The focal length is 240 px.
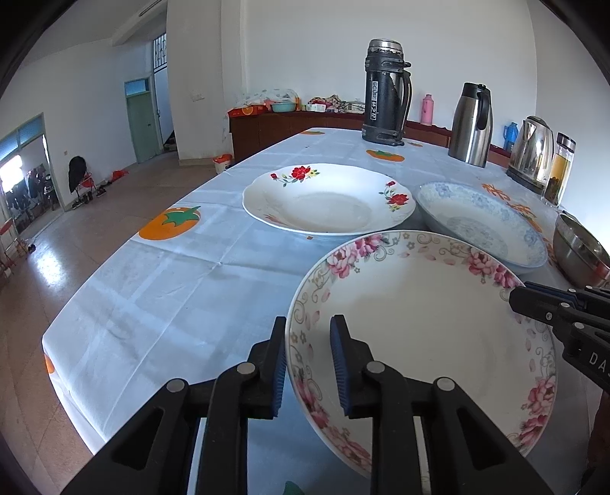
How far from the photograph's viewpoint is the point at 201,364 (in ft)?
0.393

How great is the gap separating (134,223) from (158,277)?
2461mm

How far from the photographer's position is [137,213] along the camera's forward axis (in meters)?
2.094

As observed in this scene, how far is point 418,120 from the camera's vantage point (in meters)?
1.999

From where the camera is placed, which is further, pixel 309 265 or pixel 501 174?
pixel 501 174

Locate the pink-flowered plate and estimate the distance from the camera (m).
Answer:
[423, 331], 0.132 m

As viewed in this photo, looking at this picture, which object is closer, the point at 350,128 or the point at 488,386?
the point at 488,386

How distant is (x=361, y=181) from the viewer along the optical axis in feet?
0.915

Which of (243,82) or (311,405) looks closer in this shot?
(311,405)

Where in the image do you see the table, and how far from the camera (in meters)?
[183, 274], 0.180 meters

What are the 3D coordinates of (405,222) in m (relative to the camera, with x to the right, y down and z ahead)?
(0.103, -0.042, 0.229)

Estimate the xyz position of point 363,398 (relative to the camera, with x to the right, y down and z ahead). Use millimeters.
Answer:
(18, 43, 64)

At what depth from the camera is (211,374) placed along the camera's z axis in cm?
11.5

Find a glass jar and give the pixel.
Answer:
(559, 169)

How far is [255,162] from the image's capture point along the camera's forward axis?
418 millimetres

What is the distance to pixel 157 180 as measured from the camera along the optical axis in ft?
9.549

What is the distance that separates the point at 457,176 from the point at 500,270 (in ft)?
1.203

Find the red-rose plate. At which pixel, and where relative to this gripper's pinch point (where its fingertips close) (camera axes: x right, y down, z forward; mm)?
(327, 198), offset (24, -111, 141)

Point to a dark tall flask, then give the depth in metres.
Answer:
(385,91), 0.486 metres

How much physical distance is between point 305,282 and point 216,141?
3.601 meters

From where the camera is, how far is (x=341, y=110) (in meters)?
2.094

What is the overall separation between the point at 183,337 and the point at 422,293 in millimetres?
167

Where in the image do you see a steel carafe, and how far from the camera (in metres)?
[472, 126], 0.454 metres
